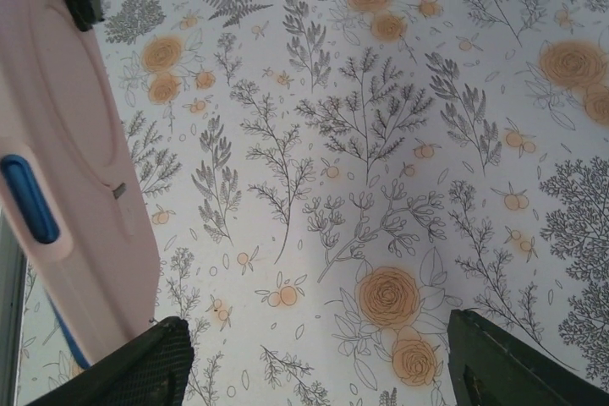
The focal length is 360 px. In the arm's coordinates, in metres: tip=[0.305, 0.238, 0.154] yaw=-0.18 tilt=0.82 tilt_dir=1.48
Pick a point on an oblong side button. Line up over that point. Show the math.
Oblong side button: pixel (15, 168)
Spot straight below the gripper: (345, 342)
Offset right in the image ≈ -0.057 m
Offset up in the image ≈ 0.030 m
Image right, in the arm's axes = (cos(yaw), sin(yaw)) = (cos(-0.18), sin(-0.18)) = (0.984, -0.179)
Image up, in the arm's axes = (-sin(yaw), cos(yaw)) = (0.179, 0.984)
Move = offset right * image right + offset up * image up = -0.057 * (0.984, -0.179) + 0.030 * (0.179, 0.984) = (-0.051, 0.040) m
Target = tip + move = (0.305, 0.238) + (-0.051, 0.040) = (0.254, 0.278) m
Length of the move = sqrt((-0.051)^2 + 0.040^2) = 0.065 m
Lined up to begin with (within 0.02 m)? 0.065 >= 0.02, so no
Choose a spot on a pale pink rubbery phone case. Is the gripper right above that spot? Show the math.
Pale pink rubbery phone case: pixel (35, 105)
Spot straight below the gripper: (345, 342)
Offset right in the image ≈ -0.053 m
Offset up in the image ≈ 0.042 m
Image right, in the arm's axes = (cos(yaw), sin(yaw)) = (cos(-0.18), sin(-0.18)) = (0.984, -0.179)
Image up, in the arm's axes = (-sin(yaw), cos(yaw)) = (0.179, 0.984)
Move = offset right * image right + offset up * image up = -0.053 * (0.984, -0.179) + 0.042 * (0.179, 0.984) = (-0.045, 0.051) m
Target = tip + move = (0.305, 0.238) + (-0.045, 0.051) = (0.260, 0.289) m
Length of the move = sqrt((-0.045)^2 + 0.051^2) = 0.068 m
Lined up (within 0.02 m)? 0.068 >= 0.02, so no
